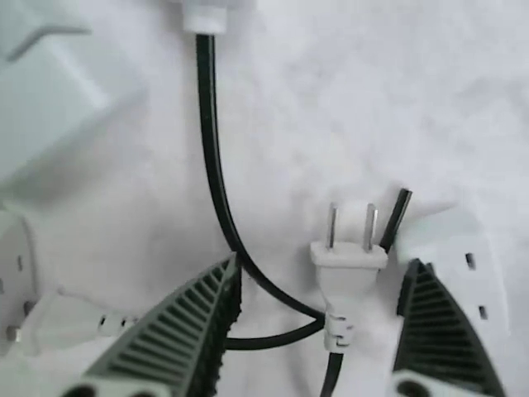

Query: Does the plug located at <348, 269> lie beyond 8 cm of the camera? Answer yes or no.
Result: Yes.
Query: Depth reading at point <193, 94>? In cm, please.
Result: 11.5 cm.
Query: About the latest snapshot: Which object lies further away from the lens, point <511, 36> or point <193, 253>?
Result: Point <193, 253>.
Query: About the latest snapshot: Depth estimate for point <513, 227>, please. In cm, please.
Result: 13.1 cm.
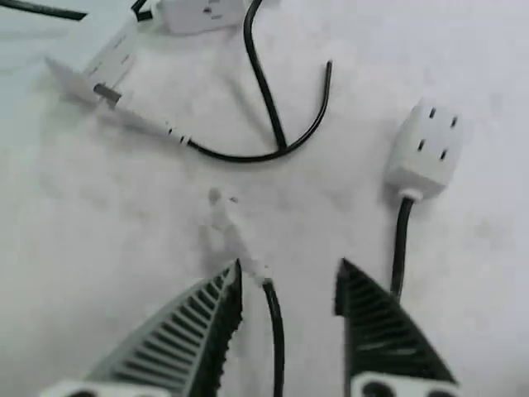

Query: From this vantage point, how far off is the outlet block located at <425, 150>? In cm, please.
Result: 18.9 cm.
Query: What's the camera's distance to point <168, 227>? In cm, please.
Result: 18.8 cm.
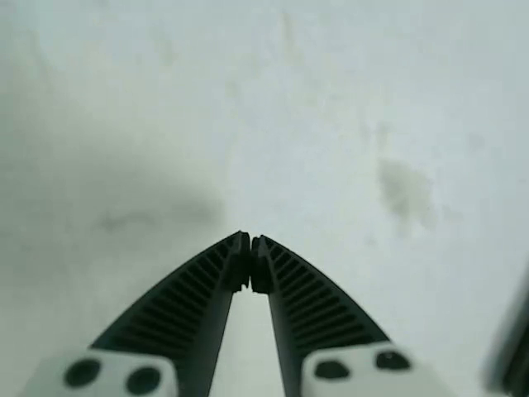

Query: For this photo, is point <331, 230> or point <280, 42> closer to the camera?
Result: Point <280, 42>.
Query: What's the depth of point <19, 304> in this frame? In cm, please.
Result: 13.6 cm.
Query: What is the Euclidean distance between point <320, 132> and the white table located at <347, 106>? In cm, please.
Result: 1.5 cm.
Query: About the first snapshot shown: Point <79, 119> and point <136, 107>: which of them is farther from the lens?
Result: Point <136, 107>.
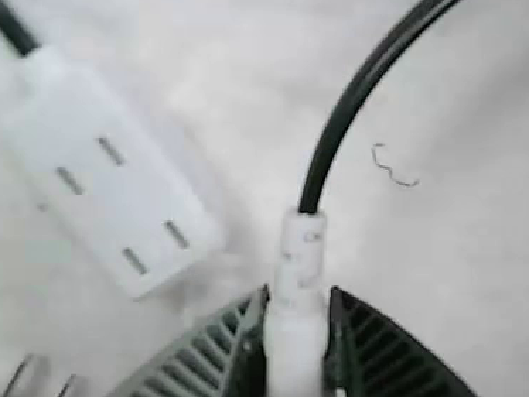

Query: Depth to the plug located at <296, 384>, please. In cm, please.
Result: 11.4 cm.
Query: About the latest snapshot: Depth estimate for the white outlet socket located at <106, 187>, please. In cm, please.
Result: 16.6 cm.
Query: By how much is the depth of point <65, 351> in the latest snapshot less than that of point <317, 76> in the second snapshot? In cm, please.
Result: 4.3 cm.
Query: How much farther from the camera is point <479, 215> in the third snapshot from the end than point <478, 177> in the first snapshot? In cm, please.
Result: 7.4 cm.
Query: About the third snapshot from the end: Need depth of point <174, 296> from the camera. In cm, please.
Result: 17.5 cm.
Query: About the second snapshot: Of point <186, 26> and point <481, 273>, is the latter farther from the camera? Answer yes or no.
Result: No.
